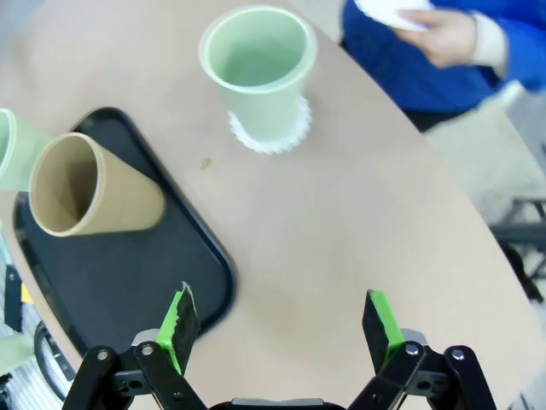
Depth to point (249, 363), please. A rough figure will do.
=> Approximately 347 mm
Estimate the distance between the camera and point (84, 60). A rough figure will do.
=> Approximately 394 mm
distance camera point (257, 174)
A rough figure will do.
=> Approximately 367 mm
Need the closer of point (213, 227) and point (96, 157) to the camera.
=> Point (96, 157)
How far is point (277, 220) from me, looking through this camera? A rough figure will do.
=> Approximately 361 mm
